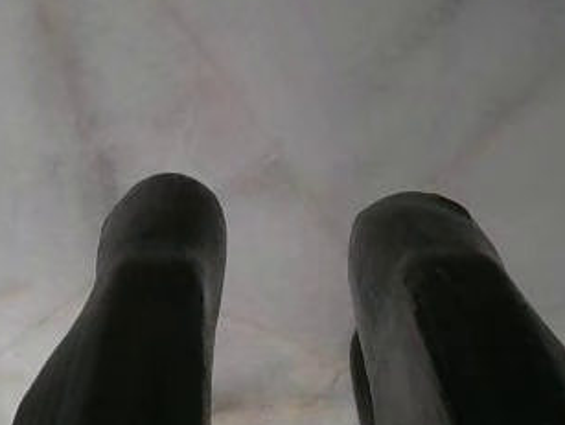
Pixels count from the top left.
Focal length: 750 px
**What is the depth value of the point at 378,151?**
~64.5 centimeters

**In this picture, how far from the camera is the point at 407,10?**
~64.1 centimeters

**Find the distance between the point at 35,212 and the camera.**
~66.3 centimeters

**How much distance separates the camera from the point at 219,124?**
~65.2 centimeters

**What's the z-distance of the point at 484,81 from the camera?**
~63.9 centimeters

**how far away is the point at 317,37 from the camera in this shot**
~64.5 centimeters

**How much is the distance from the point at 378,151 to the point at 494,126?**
~9.8 centimeters

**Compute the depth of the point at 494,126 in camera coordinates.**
~63.9 centimeters

